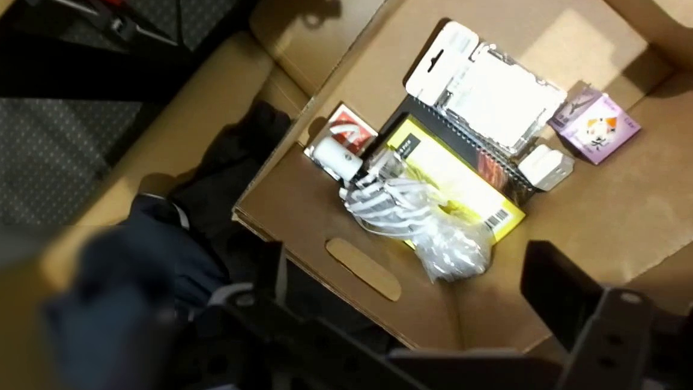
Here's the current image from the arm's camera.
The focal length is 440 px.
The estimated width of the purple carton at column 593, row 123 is 0.077 metres.
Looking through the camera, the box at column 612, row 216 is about 0.452 metres away.
